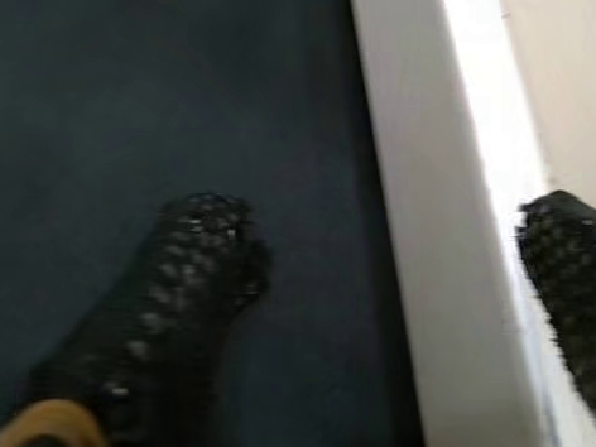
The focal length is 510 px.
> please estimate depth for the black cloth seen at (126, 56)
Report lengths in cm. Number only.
12.9
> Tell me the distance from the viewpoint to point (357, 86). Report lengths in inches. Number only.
6.2
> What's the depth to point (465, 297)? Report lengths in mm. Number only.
107
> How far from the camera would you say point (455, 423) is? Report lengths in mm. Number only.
106
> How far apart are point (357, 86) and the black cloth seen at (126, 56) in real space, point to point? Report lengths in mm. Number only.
68
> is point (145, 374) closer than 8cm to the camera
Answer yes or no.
Yes.
